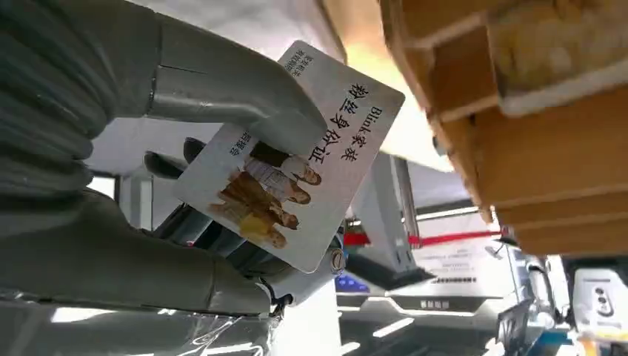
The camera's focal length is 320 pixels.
1. From this vantage point, how far off is point (537,40)? Round it.
6 cm
2. Give me the depth of point (538,40). Round it.
6 cm
3. What's the distance to point (455,58) from the camera position? Round it.
12 cm
4. Is point (284,41) at a shallower depth than point (550,16)? Return a boolean.
false
